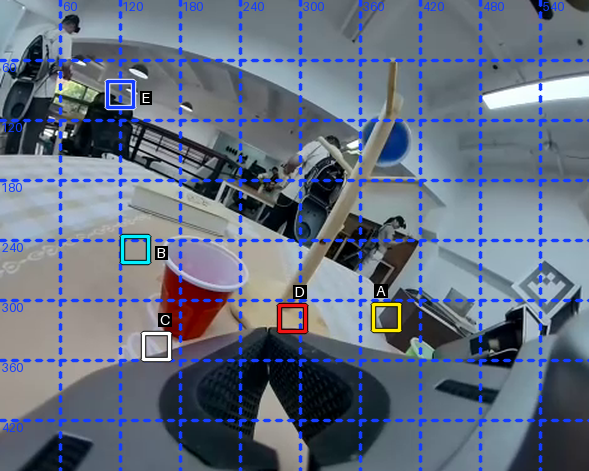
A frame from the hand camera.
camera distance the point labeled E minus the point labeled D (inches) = 109
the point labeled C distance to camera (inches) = 5
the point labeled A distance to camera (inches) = 17
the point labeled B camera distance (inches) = 8
